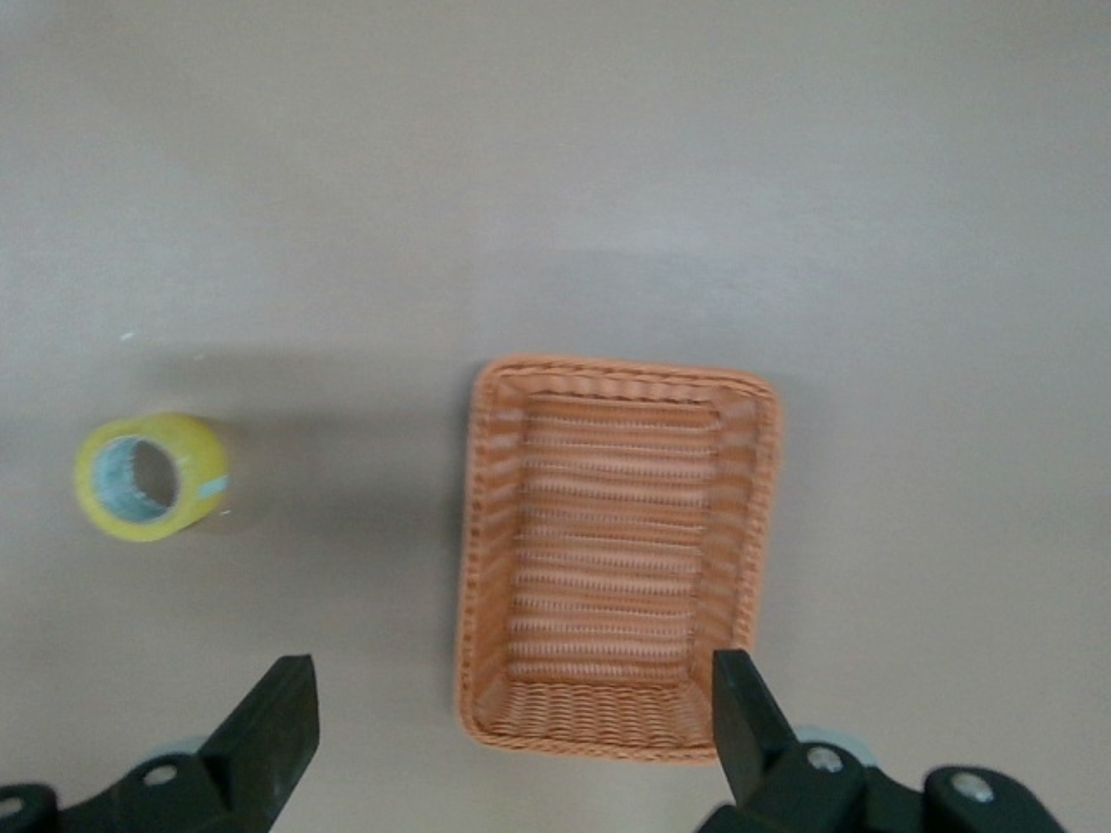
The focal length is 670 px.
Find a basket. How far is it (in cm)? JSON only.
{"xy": [617, 368], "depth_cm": 53.5}
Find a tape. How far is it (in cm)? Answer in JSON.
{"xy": [151, 476], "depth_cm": 61.5}
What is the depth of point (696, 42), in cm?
55.3
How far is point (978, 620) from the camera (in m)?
0.609
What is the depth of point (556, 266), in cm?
58.1
